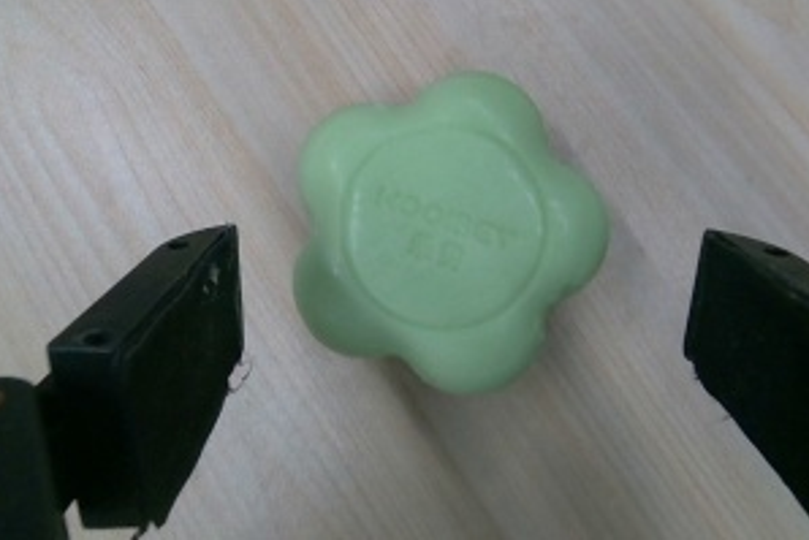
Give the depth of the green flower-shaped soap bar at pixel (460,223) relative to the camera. approximately 0.111m
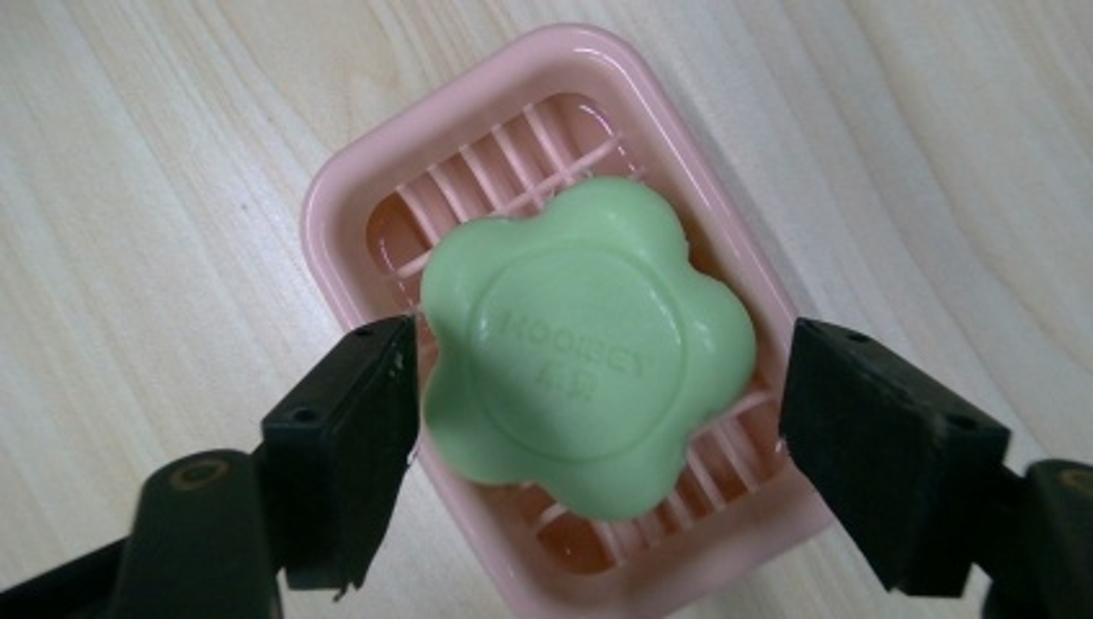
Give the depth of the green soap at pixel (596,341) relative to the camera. approximately 0.098m
